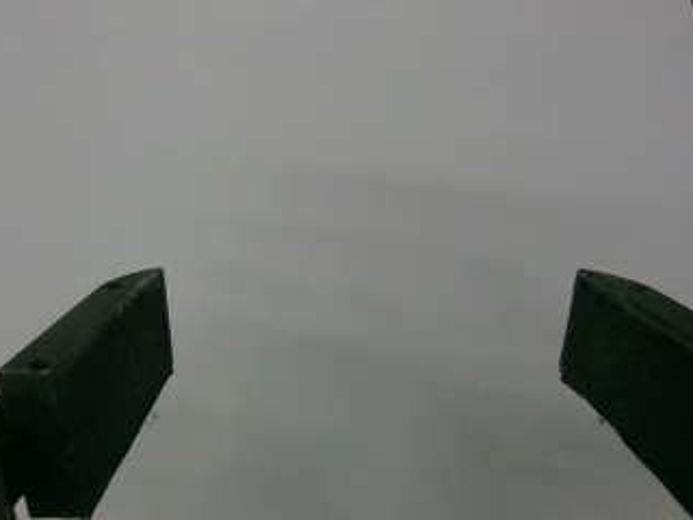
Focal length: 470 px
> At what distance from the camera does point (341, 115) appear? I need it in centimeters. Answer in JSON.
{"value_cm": 19.1}
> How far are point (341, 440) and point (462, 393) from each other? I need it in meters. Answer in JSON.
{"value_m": 0.035}
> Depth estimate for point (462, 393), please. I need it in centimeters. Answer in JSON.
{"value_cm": 12.8}
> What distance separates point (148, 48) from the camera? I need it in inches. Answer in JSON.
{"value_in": 8.7}
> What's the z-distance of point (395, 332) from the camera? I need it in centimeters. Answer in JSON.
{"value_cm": 13.7}
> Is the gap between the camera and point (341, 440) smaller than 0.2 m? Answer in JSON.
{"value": true}
